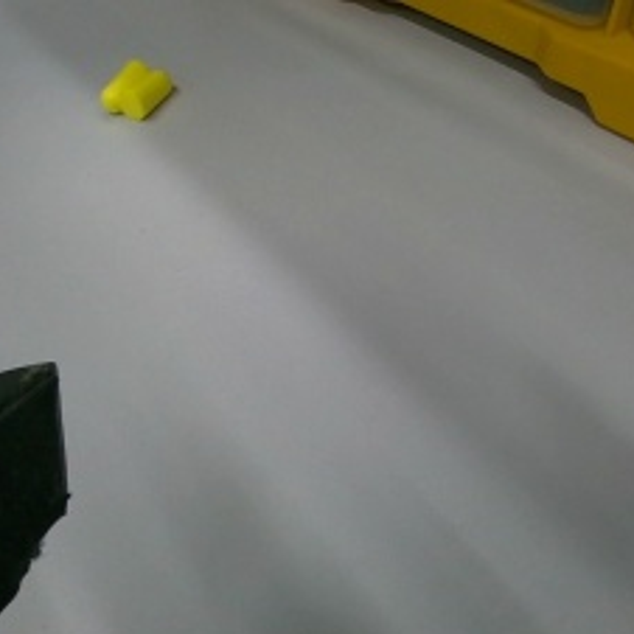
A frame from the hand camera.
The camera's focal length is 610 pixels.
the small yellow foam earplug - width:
2.5 cm
